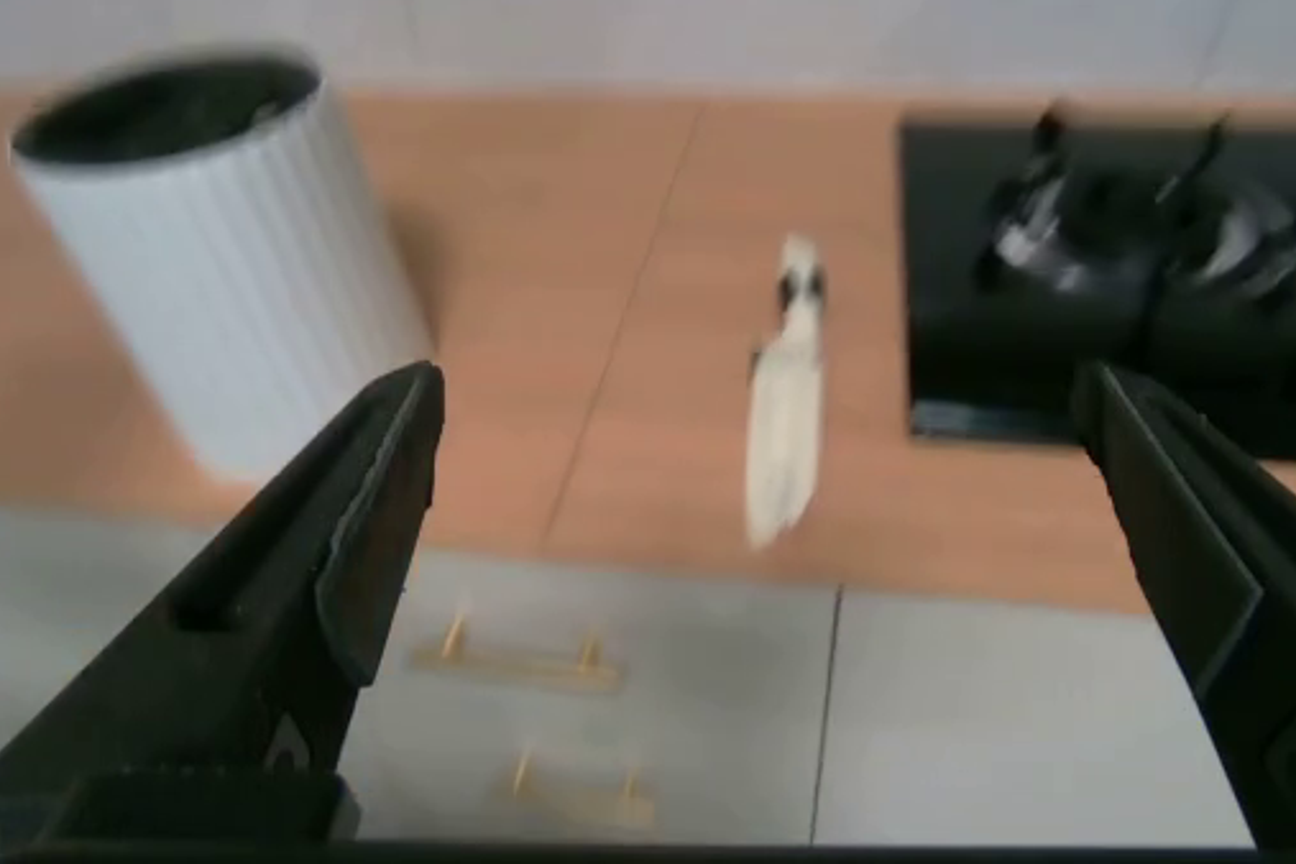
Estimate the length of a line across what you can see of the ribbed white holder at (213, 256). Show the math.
Actual span ≈ 14.4 cm
Endpoints: (111, 320), (359, 166)
Span in the image = √((359 − 111)² + (320 − 166)²) = 292 px
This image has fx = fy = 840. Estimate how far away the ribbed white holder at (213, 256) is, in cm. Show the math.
Distance = focal length × actual span / span in the image = 840 × 14.4 / 292 = 41.4 cm
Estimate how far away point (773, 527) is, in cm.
43.8
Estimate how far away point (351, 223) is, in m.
0.449
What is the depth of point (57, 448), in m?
0.506
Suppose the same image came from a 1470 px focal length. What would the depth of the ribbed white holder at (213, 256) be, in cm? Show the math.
Distance = focal length × actual span / span in the image = 1470 × 14.4 / 292 = 72.5 cm
